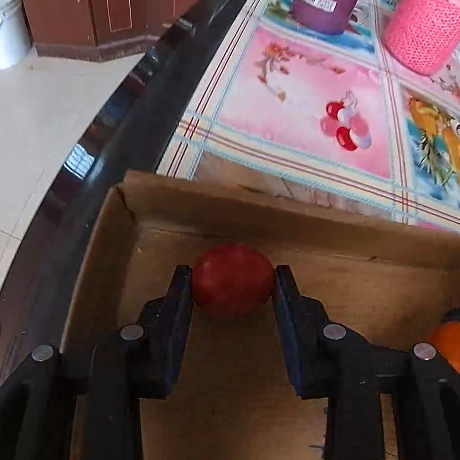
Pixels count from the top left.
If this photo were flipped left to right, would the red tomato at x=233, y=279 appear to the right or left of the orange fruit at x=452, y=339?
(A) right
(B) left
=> A
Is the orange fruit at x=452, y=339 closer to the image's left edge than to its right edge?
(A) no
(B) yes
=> A
